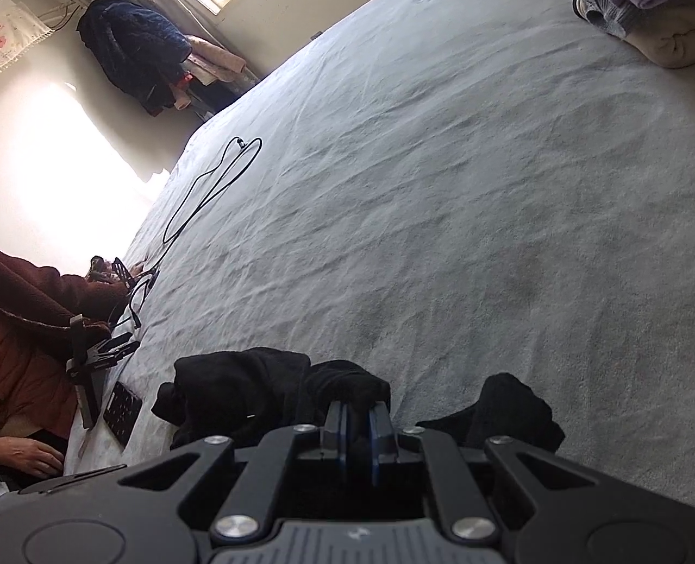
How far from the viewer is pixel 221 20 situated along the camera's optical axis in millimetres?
2157

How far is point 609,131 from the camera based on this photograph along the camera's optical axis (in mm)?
221

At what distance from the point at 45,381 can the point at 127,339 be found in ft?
0.877

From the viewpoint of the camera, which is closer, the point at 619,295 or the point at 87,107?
the point at 619,295

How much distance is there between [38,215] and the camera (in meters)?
1.579

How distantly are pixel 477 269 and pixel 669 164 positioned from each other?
0.466 ft

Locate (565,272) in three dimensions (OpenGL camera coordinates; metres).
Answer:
(0.116, 0.007, -0.193)

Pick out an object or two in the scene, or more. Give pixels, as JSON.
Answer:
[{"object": "black cable", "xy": [211, 192]}, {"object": "black garment", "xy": [244, 387]}]

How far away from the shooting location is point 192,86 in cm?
230.5

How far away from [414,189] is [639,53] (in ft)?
0.806

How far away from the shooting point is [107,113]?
2062 millimetres

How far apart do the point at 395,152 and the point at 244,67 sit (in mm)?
2480

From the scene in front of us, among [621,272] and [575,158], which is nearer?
[621,272]

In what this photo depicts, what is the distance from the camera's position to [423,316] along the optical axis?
246mm

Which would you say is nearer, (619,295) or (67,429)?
(619,295)

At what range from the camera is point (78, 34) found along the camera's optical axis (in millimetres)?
1917

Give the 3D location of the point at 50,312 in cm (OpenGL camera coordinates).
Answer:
(-67.7, -5.5, -73.9)

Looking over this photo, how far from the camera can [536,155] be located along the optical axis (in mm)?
257
